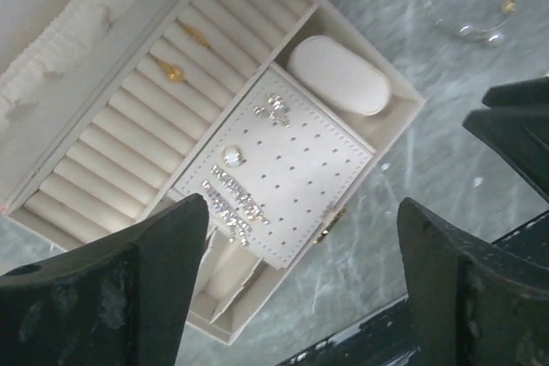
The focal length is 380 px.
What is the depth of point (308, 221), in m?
0.27
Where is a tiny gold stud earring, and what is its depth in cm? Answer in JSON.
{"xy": [172, 70], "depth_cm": 23.9}
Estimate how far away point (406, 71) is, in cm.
35.4
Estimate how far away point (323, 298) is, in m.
0.37
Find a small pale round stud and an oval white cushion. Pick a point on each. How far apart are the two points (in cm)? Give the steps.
Small pale round stud: pixel (234, 159), depth ≈ 25.2 cm
Oval white cushion: pixel (332, 70), depth ≈ 25.1 cm
Offset in the image plane ≈ 8.8 cm
Depth offset = 25.2 − 25.1 = 0.1 cm
Distance = √(offset in the image plane² + depth offset²) = √(8.8² + 0.1²) = 8.8 cm
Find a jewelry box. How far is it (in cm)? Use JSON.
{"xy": [183, 116], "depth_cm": 24.8}
